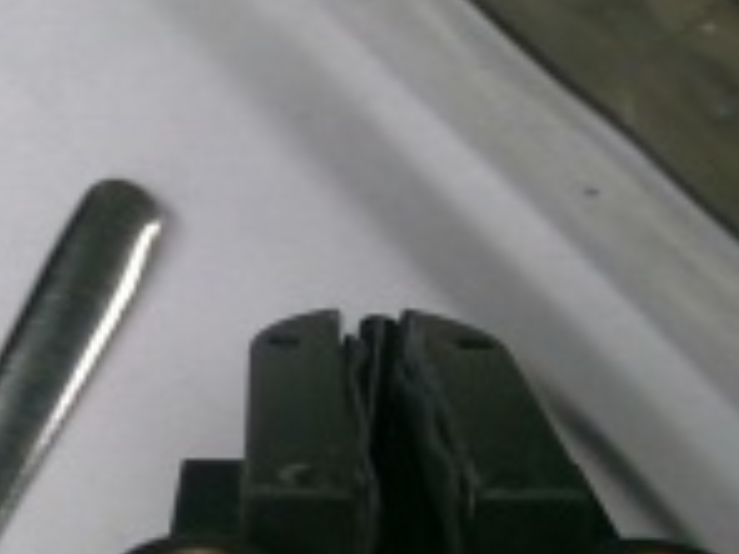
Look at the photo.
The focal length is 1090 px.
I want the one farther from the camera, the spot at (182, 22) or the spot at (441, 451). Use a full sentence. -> In terms of distance to the camera, between the spot at (182, 22) and the spot at (441, 451) the larger belongs to the spot at (182, 22).
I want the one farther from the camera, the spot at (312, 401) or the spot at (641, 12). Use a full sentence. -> In terms of distance to the camera, between the spot at (312, 401) and the spot at (641, 12) the larger belongs to the spot at (641, 12).
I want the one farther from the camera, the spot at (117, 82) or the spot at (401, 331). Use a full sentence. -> In terms of distance to the camera, between the spot at (117, 82) and the spot at (401, 331) the larger belongs to the spot at (117, 82).
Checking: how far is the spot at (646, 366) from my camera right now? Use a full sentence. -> The distance from the camera to the spot at (646, 366) comes out to 118 millimeters.
